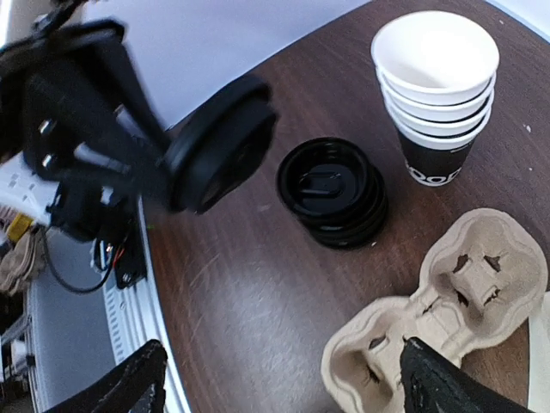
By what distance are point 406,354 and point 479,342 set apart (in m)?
0.153

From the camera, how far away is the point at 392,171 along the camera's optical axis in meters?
0.305

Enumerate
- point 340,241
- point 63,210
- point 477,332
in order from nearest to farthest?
1. point 477,332
2. point 340,241
3. point 63,210

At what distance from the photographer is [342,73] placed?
1.266 ft

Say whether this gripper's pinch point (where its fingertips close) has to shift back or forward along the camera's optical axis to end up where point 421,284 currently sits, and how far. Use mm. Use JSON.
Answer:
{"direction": "forward", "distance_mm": 124}

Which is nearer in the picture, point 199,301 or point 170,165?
point 170,165

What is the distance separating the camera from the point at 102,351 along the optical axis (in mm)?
384

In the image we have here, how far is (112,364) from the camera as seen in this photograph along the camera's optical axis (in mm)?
366

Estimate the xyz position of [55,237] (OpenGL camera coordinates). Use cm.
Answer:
(-55.9, -8.3, -57.7)

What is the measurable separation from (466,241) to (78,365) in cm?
62.9

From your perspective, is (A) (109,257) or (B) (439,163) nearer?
(B) (439,163)

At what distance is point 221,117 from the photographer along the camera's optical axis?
121 millimetres

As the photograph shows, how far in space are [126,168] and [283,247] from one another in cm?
23.1

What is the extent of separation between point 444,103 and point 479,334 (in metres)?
0.182

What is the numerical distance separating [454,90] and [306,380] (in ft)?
0.930

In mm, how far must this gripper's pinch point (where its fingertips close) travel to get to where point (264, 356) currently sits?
225

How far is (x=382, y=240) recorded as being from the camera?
0.283 metres

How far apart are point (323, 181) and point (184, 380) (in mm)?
298

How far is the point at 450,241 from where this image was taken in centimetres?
21.6

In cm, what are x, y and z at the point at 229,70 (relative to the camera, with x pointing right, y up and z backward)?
(-9.0, 23.9, -48.0)

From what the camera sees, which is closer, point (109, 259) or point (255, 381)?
point (255, 381)

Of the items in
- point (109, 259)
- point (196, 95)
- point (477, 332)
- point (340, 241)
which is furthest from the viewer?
point (196, 95)

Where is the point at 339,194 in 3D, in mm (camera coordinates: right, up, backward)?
(55, 9, -267)

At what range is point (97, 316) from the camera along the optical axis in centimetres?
41.6

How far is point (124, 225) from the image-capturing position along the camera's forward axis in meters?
0.427

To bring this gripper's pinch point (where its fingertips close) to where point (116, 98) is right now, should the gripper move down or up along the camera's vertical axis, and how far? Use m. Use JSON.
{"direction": "up", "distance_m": 0.102}

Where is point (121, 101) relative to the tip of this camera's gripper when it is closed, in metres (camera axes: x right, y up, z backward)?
(-0.073, 0.101, -0.020)
